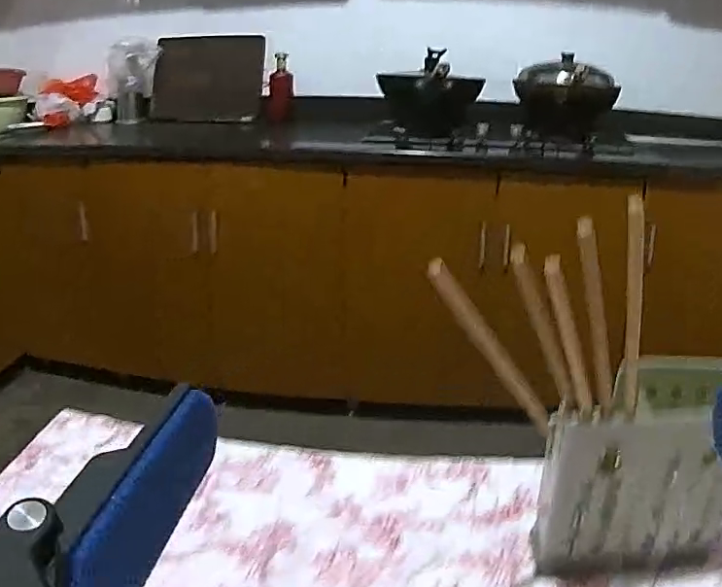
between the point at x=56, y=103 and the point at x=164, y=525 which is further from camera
The point at x=56, y=103
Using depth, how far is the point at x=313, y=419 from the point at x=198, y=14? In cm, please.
~143 centimetres
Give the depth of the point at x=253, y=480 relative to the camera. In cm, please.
~48 centimetres
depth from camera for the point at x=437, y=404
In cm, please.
~167 centimetres
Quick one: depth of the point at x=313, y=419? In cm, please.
~172 centimetres
